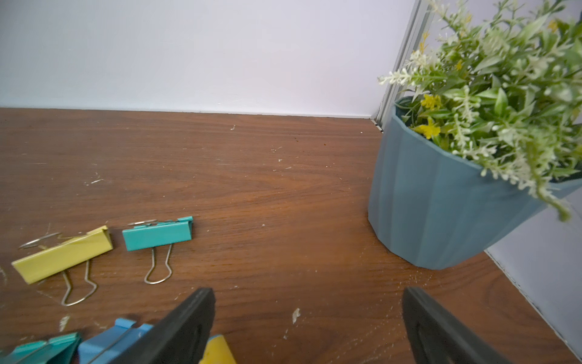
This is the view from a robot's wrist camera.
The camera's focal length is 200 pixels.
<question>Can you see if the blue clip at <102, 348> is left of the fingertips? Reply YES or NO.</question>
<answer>YES</answer>
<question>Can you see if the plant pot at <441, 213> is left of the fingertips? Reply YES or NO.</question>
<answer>NO</answer>
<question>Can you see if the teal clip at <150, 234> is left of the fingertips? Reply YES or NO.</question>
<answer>YES</answer>
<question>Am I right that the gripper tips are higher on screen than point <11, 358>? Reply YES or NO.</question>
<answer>YES.</answer>
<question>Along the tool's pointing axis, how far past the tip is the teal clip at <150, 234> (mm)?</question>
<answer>89 mm from the fingertips.</answer>
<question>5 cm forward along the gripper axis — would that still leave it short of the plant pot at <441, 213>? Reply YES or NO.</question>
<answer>YES</answer>
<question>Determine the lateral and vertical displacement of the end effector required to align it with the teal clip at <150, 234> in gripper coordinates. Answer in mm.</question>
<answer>Aligning the claw with the teal clip at <150, 234> in gripper coordinates takes 142 mm to the left and 39 mm down.</answer>
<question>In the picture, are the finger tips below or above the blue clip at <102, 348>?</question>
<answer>The finger tips appear above the blue clip at <102, 348> in the picture.</answer>
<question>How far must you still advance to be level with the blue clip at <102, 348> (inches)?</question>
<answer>0.3 in more.</answer>
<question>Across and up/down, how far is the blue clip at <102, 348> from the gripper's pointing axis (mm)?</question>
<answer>It's 125 mm to the left and 56 mm down.</answer>
